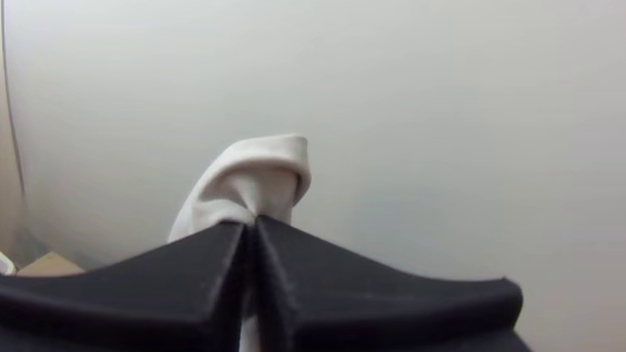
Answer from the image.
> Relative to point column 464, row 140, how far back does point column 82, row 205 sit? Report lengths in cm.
The gap is 35.6 centimetres.
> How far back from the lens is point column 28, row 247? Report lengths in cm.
117.1 centimetres from the camera.
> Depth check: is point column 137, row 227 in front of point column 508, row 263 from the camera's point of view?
No
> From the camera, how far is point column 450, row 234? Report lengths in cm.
Roughly 62.9 centimetres from the viewpoint.
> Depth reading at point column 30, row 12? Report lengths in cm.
About 76.1 centimetres.
